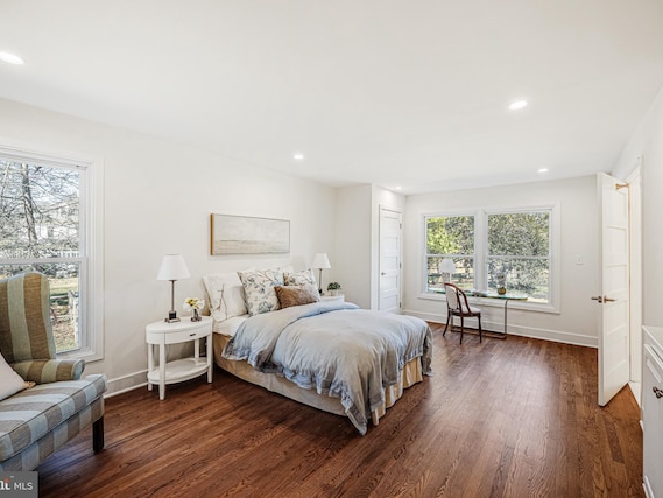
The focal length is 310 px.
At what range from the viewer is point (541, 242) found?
487 centimetres

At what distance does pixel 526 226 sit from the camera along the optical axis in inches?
196

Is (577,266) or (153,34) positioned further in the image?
(577,266)

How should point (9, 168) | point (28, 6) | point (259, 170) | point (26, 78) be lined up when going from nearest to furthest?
point (28, 6)
point (26, 78)
point (9, 168)
point (259, 170)

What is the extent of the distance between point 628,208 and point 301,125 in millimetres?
3415

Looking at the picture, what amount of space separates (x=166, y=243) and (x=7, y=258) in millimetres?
1148

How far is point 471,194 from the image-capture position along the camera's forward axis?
544 cm

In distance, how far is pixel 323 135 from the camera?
304 centimetres

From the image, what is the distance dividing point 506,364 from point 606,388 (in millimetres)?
1077

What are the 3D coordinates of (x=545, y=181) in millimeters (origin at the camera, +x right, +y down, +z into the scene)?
(3277, -1034, 4785)

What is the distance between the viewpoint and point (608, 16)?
1454 mm

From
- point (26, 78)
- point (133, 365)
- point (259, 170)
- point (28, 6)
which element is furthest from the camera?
point (259, 170)

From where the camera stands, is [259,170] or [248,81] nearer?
[248,81]

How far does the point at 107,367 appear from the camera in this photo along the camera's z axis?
2.82 m

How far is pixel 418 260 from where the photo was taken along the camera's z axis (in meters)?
5.99

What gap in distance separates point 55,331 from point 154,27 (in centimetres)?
257

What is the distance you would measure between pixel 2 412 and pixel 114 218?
5.63ft

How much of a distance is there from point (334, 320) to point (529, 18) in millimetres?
2491

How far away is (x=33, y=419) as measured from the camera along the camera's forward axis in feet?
5.06

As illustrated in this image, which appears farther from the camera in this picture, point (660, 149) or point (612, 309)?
point (612, 309)

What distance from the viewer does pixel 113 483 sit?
5.86 feet

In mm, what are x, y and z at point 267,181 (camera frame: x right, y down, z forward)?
(-890, -938, 4315)

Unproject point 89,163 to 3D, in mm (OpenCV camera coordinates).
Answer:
(-2117, -743, 2708)
